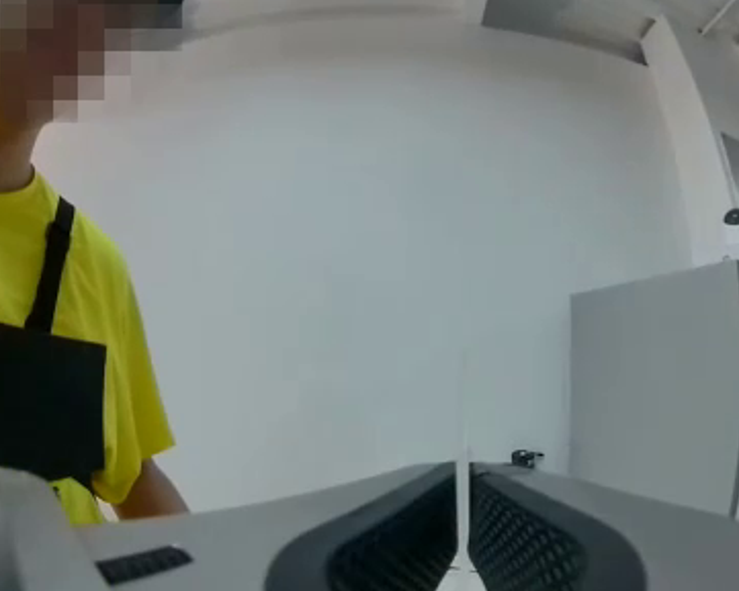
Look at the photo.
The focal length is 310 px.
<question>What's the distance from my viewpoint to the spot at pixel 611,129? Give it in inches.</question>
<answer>35.0 inches</answer>
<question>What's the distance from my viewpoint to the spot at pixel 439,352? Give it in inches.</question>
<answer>35.1 inches</answer>
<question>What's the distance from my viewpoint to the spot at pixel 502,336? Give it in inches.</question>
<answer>34.0 inches</answer>
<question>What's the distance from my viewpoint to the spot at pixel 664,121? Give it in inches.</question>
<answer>33.5 inches</answer>
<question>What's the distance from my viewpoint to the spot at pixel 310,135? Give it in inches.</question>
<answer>42.1 inches</answer>
